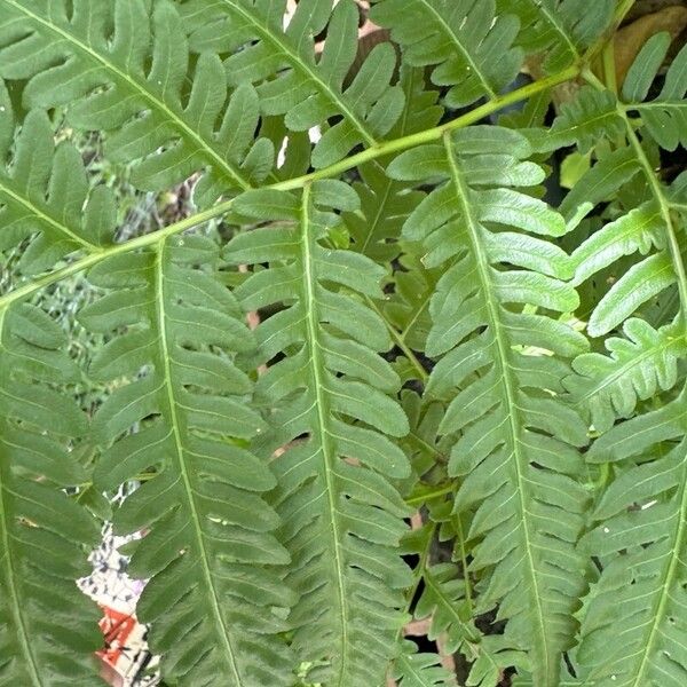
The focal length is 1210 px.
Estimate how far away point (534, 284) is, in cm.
30.1
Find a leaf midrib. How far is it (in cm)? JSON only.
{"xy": [507, 394], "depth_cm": 30.2}
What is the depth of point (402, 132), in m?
0.340
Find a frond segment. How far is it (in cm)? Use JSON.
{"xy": [503, 379], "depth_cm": 30.2}
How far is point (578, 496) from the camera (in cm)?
30.1
